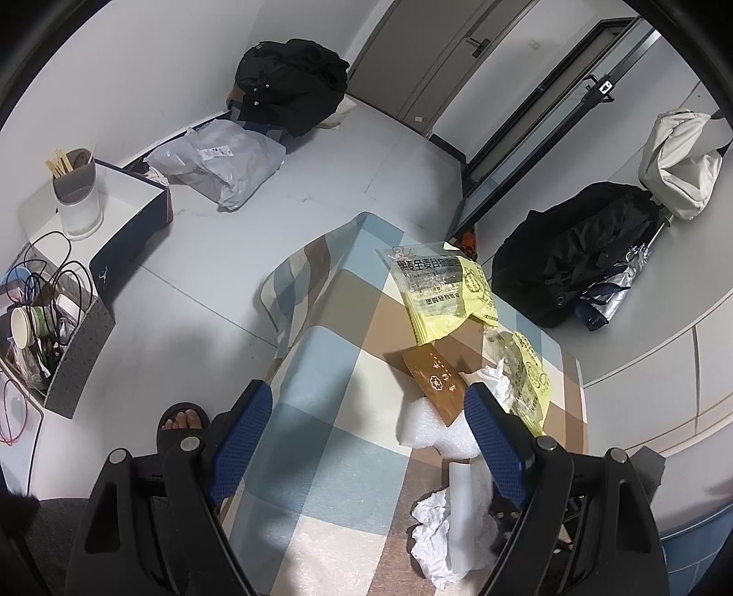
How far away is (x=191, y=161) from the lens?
58.5cm

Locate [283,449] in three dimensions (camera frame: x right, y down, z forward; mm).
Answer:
(-48, 81, 147)

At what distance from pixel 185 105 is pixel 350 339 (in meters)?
1.01

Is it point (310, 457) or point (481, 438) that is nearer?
point (481, 438)

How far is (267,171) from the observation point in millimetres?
786

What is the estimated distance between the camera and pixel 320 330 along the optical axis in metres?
0.20

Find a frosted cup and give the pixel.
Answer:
(78, 197)

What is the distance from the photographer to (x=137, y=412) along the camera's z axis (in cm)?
39.5

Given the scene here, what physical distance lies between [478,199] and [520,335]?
1103 millimetres

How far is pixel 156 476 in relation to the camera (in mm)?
54

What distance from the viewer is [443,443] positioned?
0.18m

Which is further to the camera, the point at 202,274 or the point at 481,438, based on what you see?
the point at 202,274

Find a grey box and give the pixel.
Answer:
(69,367)

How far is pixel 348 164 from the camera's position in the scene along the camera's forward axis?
1157 mm

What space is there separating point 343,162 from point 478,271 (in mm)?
1082

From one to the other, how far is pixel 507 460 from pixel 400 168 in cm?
155.4

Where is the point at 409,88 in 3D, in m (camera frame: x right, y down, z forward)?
(0.347, -1.778, 1.696)

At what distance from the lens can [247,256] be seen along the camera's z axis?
68.7 cm

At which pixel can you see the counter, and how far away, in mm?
(321, 390), 177 mm

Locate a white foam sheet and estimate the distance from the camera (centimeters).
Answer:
[435,431], 17.6 centimeters

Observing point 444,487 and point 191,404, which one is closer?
point 444,487
